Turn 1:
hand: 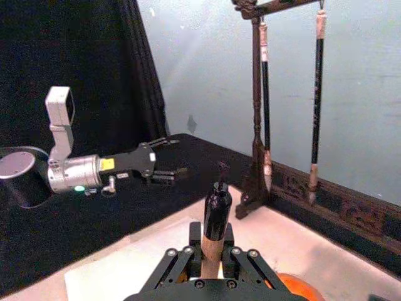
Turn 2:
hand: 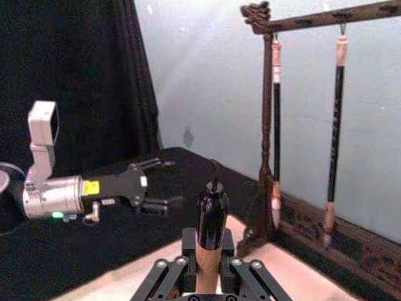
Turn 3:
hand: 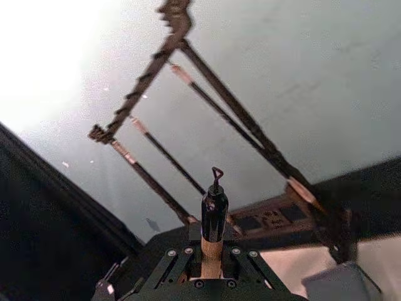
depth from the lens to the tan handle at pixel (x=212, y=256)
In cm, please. Approximately 14.4 centimetres
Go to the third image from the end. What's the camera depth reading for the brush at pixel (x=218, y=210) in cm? Approximately 15.2 centimetres
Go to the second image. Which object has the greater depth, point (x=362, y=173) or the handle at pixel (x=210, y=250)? Point (x=362, y=173)
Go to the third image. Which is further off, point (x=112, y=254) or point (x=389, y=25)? Point (x=112, y=254)
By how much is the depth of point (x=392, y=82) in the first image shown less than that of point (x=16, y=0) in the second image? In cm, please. 41.1 centimetres
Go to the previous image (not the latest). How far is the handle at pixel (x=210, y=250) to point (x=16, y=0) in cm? Approximately 94.0 centimetres
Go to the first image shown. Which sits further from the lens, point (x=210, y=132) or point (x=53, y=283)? Point (x=210, y=132)
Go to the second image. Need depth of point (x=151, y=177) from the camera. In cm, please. Approximately 78.5 centimetres
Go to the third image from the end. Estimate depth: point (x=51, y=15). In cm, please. Approximately 80.3 centimetres
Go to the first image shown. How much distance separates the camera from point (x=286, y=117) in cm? Approximately 55.8 centimetres
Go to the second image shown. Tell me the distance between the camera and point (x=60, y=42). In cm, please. Approximately 86.9 centimetres
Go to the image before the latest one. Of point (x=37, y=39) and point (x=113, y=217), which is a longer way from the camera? Point (x=37, y=39)
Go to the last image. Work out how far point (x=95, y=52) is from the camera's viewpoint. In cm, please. Approximately 54.4 centimetres
